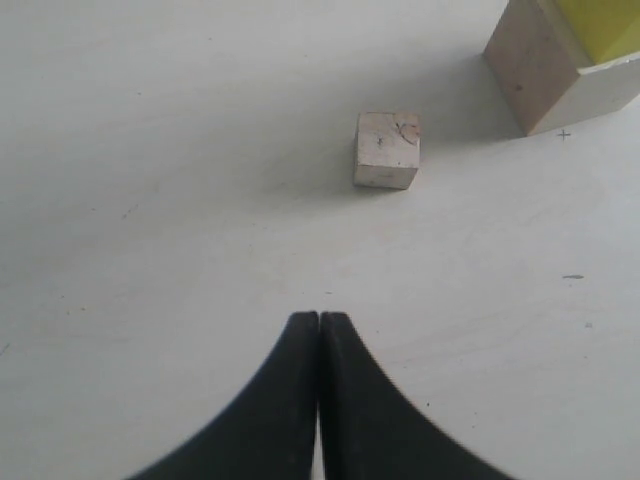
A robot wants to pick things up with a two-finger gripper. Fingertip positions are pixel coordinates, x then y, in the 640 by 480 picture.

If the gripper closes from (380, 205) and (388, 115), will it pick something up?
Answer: Yes

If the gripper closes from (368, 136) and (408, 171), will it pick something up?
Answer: No

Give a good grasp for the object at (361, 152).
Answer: [[340, 157], [427, 162]]

